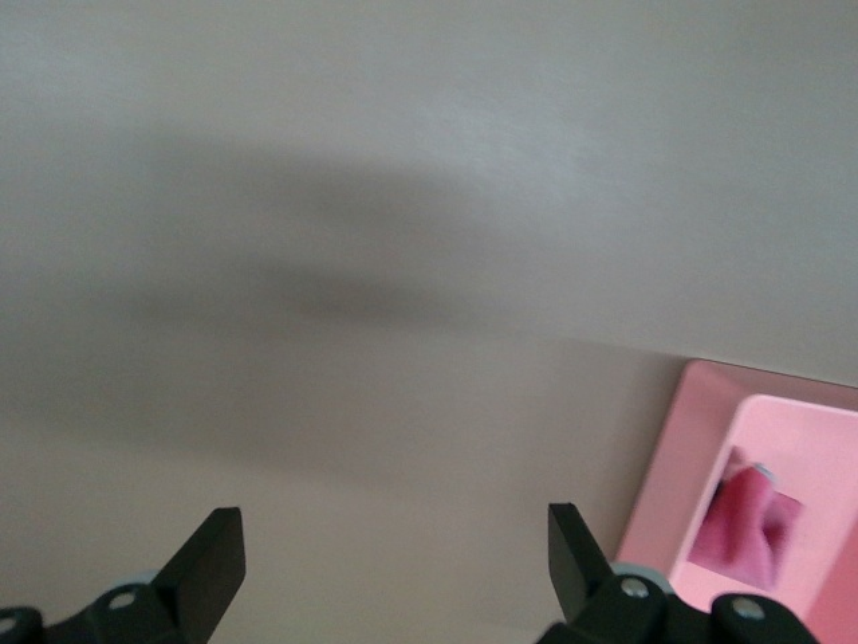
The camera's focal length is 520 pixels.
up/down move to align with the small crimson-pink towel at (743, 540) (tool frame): 6.0 inches down.
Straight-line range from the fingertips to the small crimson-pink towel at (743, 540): 15.8 inches.
